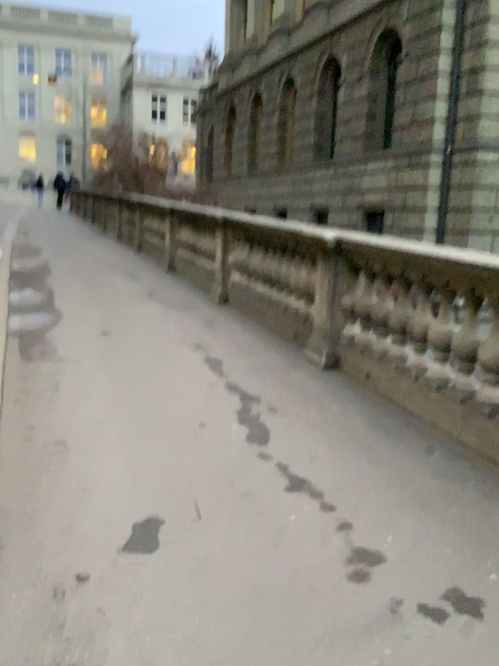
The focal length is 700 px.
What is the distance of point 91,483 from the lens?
11.3 feet

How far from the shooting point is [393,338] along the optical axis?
189 inches

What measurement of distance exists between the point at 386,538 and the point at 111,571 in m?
1.16

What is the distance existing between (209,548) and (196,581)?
0.83ft

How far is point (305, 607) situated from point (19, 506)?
4.81 feet

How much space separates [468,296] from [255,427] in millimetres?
1473

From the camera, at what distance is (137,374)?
487 centimetres

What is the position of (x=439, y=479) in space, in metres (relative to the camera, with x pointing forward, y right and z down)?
(3.55, 0.97, 0.75)

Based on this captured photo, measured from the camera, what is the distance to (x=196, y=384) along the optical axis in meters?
4.75

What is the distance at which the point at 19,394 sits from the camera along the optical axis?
450 centimetres

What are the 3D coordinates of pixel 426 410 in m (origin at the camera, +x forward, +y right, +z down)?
(4.31, 1.09, 0.48)

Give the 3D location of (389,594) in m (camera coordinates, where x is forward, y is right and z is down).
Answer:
(2.58, 0.52, 0.97)

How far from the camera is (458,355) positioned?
163 inches

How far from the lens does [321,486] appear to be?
3473mm

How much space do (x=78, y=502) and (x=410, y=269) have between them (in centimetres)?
272

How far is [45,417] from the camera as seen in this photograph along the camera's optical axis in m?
4.18

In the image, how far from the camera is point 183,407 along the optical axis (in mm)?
4383
